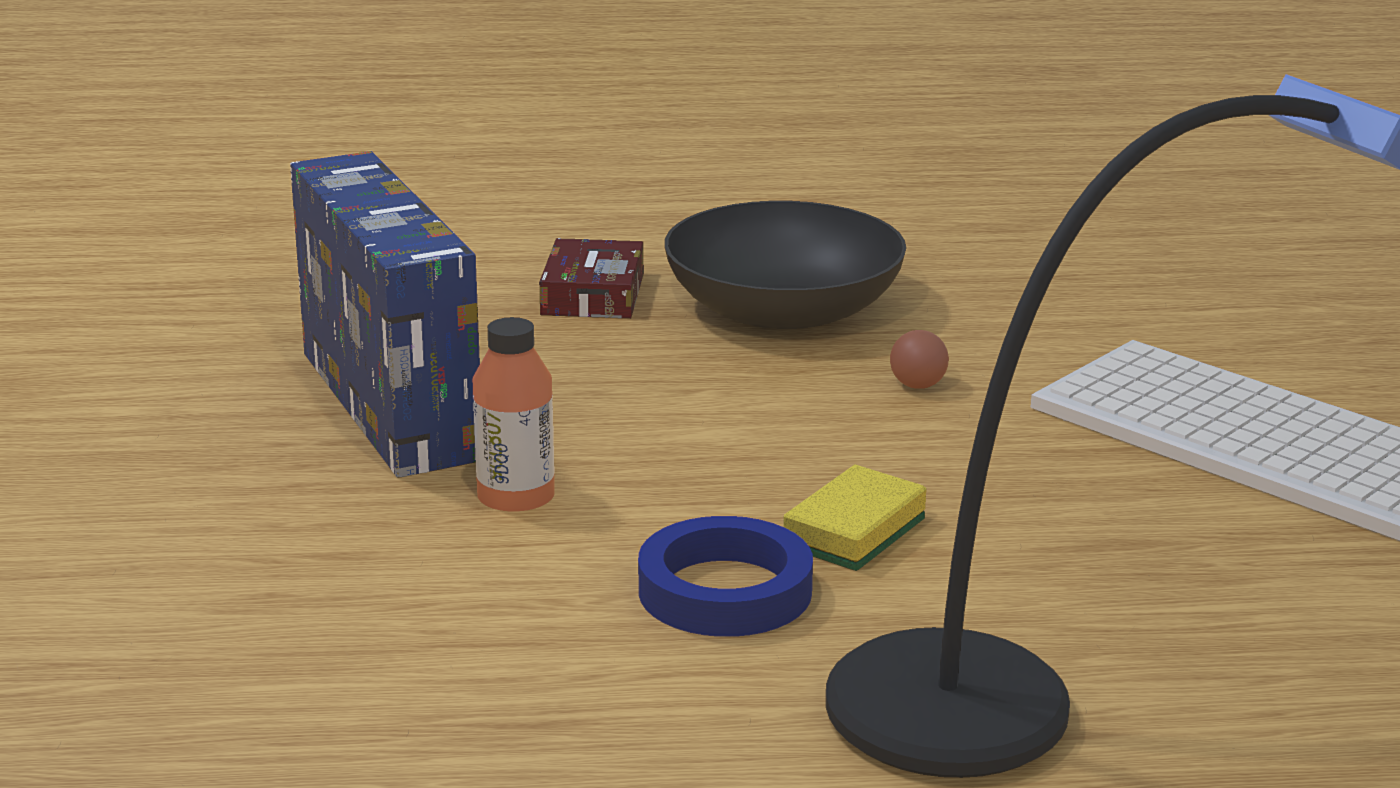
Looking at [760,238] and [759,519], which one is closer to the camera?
[759,519]

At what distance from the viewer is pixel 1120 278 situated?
1888 mm

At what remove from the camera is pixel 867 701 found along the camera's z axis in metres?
1.29

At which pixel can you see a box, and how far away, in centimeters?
(388,310), 151.1 centimeters

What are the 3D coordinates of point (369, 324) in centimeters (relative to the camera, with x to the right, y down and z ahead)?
(-22.2, -4.7, 155.8)

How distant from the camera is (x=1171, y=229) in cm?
198.8

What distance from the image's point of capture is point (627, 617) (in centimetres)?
140.2

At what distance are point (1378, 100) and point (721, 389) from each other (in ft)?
3.11

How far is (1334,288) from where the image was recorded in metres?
1.87

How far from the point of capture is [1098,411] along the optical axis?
5.352 ft

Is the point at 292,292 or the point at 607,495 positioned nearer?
the point at 607,495

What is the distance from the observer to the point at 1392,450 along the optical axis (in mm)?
1575

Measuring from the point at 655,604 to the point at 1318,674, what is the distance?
0.39 m

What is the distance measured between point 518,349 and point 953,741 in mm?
407

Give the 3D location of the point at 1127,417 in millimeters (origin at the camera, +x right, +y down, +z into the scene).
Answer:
(298, 16, 1620)

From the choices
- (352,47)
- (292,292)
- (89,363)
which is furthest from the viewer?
(352,47)

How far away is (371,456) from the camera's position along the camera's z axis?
5.228 ft

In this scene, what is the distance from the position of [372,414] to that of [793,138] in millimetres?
727
